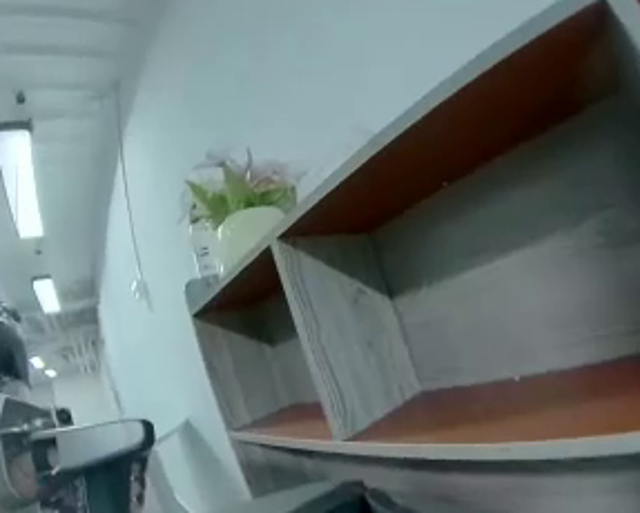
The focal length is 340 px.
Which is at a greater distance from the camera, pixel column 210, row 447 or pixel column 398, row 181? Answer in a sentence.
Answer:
The more distant is pixel column 210, row 447.
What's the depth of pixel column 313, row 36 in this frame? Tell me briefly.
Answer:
Maybe 45.9 cm.
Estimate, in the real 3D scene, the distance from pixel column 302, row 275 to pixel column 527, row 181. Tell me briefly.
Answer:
~22.7 cm
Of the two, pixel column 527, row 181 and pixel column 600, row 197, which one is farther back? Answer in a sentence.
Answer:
My answer is pixel column 527, row 181.
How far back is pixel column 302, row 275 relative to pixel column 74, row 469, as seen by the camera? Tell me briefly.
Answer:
Roughly 12.8 cm farther from the camera.
